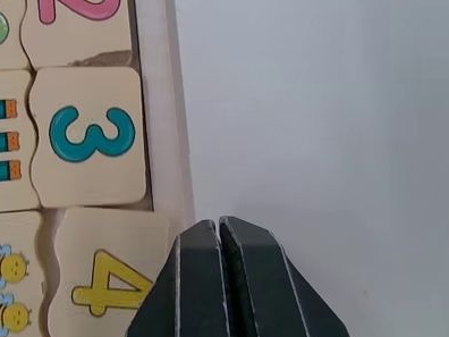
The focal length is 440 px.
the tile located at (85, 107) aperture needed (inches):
1
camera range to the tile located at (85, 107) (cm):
11
